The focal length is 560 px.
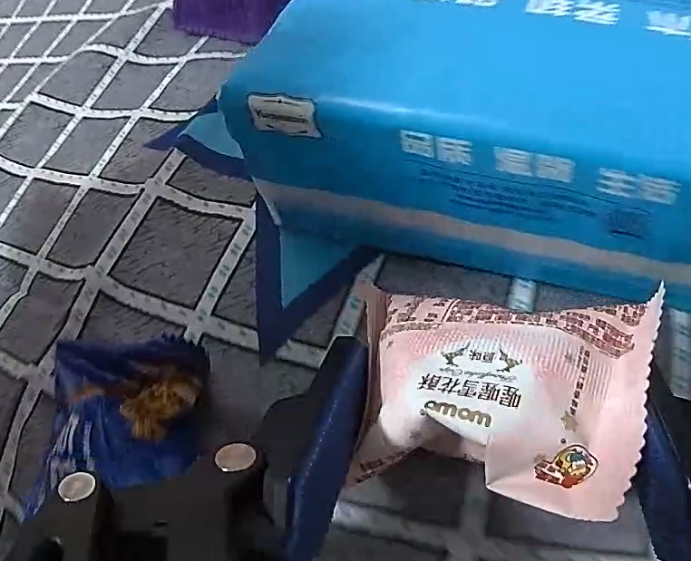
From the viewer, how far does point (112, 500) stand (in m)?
0.081

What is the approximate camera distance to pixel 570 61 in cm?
10.2

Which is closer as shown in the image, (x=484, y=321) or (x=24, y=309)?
(x=484, y=321)

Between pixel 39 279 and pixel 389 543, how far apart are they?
149mm

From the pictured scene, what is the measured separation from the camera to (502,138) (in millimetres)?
101

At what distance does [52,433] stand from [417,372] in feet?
0.363

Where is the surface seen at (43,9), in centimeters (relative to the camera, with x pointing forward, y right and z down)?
(32.2, -22.7, -17.4)

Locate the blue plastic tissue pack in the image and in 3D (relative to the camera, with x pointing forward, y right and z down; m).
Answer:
(561, 127), at (0.096, 0.040, -0.029)

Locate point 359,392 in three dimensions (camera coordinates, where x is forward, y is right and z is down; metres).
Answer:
(0.110, 0.002, 0.022)

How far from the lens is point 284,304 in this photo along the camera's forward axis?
0.156 metres

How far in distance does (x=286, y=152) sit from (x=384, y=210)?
0.028m

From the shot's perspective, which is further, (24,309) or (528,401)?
(24,309)

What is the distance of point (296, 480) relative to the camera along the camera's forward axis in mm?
83

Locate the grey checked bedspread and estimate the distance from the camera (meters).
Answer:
(26, 208), 0.208 meters

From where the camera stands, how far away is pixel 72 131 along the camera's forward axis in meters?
0.231

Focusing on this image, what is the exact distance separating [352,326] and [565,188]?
0.067 metres

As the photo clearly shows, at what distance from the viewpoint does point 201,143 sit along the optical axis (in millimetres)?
201

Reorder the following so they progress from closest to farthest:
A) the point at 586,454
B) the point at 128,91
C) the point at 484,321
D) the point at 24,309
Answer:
the point at 586,454 → the point at 484,321 → the point at 24,309 → the point at 128,91

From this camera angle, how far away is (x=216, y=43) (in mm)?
243

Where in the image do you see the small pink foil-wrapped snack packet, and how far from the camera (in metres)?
[511,399], 0.094 metres
